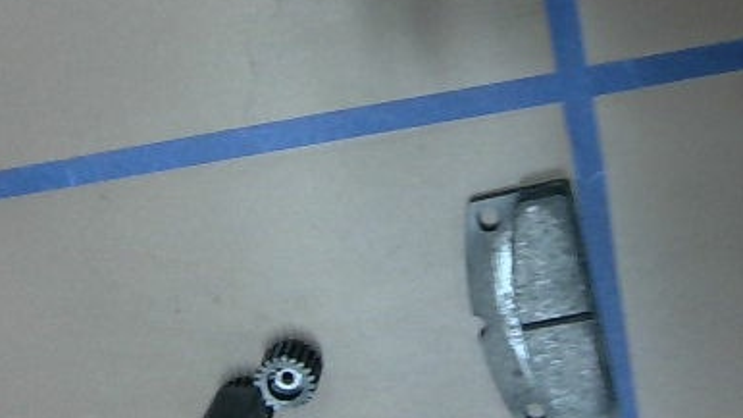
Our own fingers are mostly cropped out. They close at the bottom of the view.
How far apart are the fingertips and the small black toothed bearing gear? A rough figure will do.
7 inches
